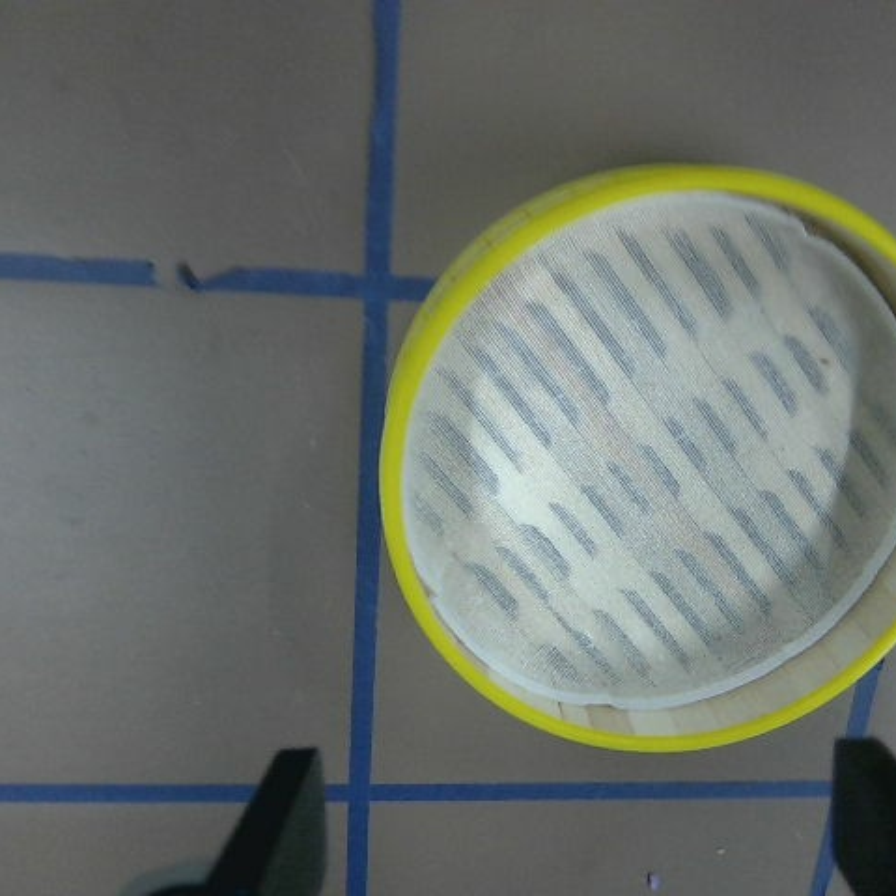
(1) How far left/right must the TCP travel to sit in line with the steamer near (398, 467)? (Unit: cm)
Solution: 5.0 cm left
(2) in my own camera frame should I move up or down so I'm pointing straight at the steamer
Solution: up
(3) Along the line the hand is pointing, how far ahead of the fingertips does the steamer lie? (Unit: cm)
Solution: 14.2 cm
